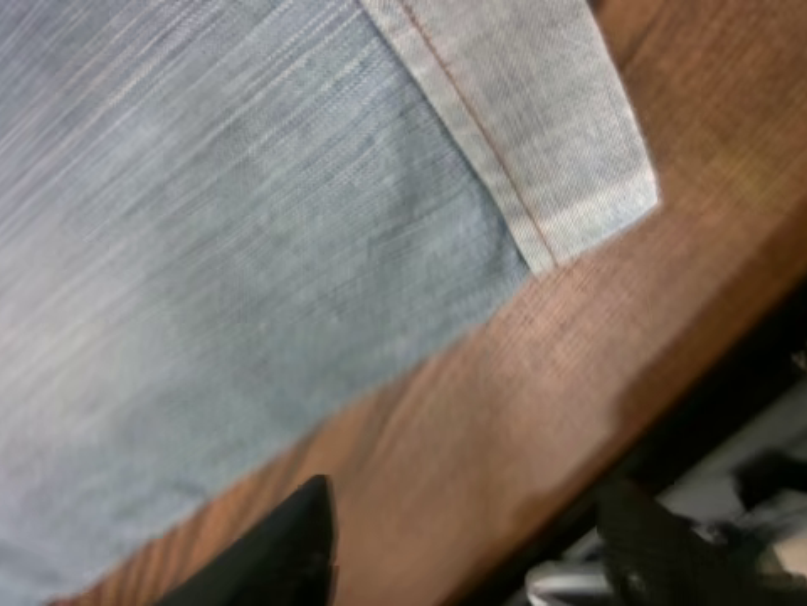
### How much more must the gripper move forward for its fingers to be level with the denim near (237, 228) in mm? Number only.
48

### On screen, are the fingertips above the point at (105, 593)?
yes

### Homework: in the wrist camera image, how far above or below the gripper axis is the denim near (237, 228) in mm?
up by 35

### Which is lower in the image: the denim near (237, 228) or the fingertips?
the fingertips

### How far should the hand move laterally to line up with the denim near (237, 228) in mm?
left by 56

